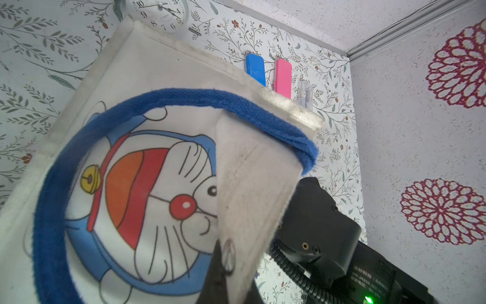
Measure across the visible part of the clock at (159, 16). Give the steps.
Actual size ≈ 8.9 cm
Edge pixels: (133, 16), (187, 16)
Size in pixels = 187 - 133 = 54 px
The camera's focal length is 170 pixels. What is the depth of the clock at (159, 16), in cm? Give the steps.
Distance = focal length × actual size / size in pixels = 170 × 8.9 / 54 = 28.0 cm
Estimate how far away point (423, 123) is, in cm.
52.6
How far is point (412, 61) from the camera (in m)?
0.544
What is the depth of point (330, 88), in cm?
54.9
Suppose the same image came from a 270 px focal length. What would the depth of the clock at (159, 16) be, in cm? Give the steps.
Distance = focal length × actual size / size in pixels = 270 × 8.9 / 54 = 44.5 cm
